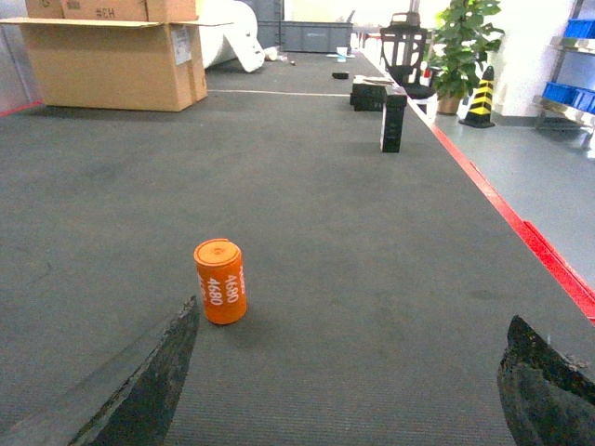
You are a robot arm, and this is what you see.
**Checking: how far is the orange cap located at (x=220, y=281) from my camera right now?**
~14.2in

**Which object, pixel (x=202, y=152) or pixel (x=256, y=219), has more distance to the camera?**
pixel (x=202, y=152)

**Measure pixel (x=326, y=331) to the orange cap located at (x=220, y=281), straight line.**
~4.8in

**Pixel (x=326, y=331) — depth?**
~15.4in

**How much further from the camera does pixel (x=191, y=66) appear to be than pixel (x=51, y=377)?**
~35.1in

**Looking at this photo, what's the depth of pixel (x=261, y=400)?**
~12.7in

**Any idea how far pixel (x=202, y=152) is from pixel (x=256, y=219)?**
~13.9in

